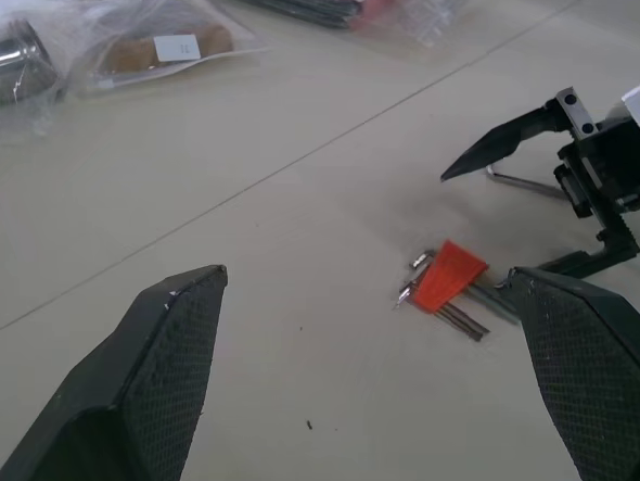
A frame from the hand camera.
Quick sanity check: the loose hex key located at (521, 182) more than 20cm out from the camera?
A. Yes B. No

A

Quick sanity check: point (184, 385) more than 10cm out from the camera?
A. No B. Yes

A

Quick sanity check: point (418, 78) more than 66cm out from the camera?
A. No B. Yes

A

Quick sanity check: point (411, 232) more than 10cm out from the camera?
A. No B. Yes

B

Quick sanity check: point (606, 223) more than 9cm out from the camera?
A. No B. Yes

B

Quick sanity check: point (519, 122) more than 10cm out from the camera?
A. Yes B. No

A

